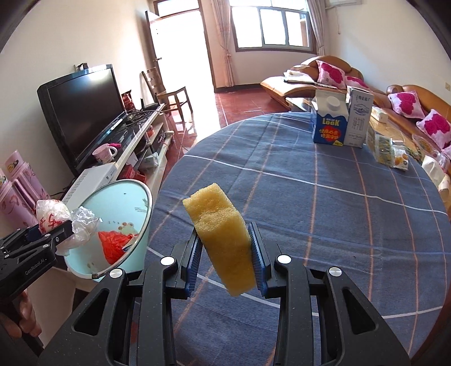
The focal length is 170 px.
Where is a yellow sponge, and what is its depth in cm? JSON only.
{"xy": [220, 233], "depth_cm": 9.8}
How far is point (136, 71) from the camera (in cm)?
164.8
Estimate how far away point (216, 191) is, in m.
0.119
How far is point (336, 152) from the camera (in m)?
0.291
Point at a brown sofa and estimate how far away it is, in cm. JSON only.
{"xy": [312, 73], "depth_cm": 188.9}
